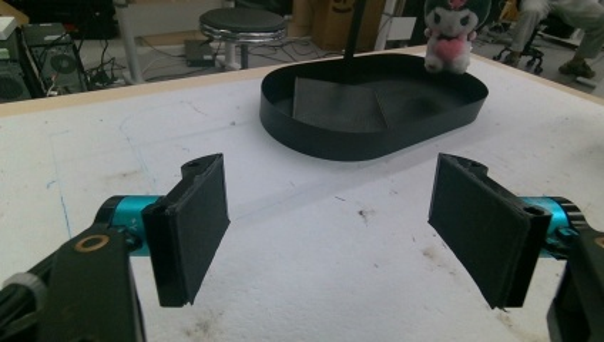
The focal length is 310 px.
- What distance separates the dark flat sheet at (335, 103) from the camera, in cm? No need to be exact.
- 33 cm.
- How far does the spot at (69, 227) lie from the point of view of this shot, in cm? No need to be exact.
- 19 cm.
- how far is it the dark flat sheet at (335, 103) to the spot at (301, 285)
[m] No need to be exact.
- 0.21 m.
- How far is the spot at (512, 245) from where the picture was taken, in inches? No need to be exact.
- 3 in.
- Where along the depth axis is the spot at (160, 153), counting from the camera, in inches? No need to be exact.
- 10 in.
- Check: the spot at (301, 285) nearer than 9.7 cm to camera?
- No.
